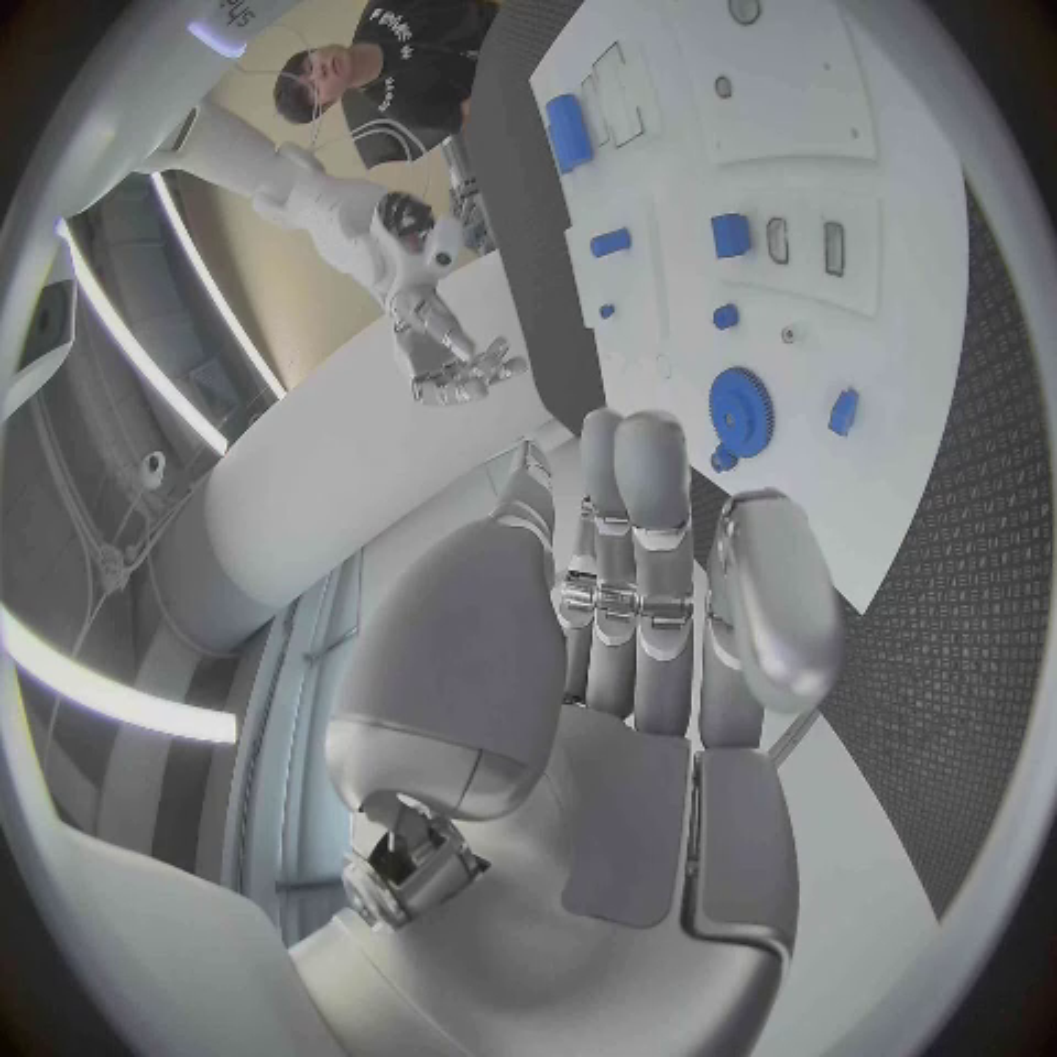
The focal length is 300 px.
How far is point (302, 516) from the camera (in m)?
1.099
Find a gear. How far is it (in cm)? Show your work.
Location: (738, 406)
Endpoints: (740, 366), (744, 458)
Size in the image = √((744 − 740)² + (458 − 366)²) = 92 px
Physical size ≈ 6.0 cm
Distance from the camera = focal length × physical size ÷ size in the image = 300 × 6.0 ÷ 92 = 19.6 cm
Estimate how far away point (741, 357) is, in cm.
18.4
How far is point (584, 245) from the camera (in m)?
0.278
